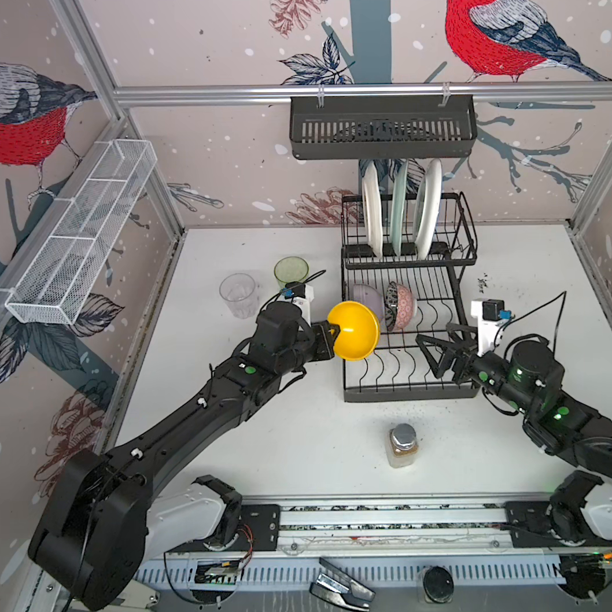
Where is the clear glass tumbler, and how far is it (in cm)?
(239, 290), 104.9 cm
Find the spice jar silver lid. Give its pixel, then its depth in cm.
(403, 448), 73.4 cm
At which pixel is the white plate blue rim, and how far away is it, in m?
(428, 213), 0.774 m
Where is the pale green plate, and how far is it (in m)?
(399, 196), 0.777 m
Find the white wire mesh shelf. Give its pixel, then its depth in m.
(103, 194), 0.869 m
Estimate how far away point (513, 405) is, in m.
0.655
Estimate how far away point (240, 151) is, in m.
1.092
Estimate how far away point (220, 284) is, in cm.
99.6
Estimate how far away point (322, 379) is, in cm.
93.9
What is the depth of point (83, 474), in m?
0.417
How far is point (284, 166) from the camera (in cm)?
113.3
